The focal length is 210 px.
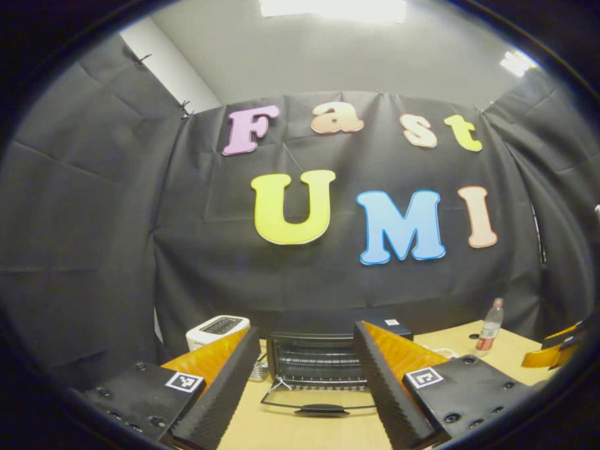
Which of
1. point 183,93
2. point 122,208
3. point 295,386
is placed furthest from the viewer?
point 183,93

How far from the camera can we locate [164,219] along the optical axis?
0.89m

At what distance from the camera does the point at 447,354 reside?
417 mm

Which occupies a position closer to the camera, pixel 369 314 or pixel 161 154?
pixel 369 314

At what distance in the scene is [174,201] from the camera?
0.91 m

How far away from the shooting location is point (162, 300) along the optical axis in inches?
31.43

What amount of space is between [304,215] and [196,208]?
1.676 ft

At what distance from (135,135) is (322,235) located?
113.2 cm

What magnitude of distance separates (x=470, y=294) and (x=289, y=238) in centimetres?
81.7

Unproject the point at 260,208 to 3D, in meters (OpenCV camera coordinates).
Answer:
(-0.161, -0.076, 0.852)

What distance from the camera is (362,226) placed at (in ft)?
2.54

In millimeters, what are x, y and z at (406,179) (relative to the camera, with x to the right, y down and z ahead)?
(449, -221, 795)

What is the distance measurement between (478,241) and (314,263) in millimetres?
727

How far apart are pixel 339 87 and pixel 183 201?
2454mm

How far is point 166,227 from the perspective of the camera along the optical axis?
0.88 m

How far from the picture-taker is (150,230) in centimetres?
83.0

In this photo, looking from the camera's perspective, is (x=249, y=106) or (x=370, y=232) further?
(x=249, y=106)

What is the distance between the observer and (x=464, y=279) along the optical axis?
0.64m

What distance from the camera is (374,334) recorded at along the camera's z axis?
0.380ft

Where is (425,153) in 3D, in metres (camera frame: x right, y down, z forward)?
(0.593, -0.389, 0.814)

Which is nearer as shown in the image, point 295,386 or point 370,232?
point 295,386

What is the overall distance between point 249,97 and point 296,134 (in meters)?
2.22

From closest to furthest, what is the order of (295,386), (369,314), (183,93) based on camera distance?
(295,386) < (369,314) < (183,93)
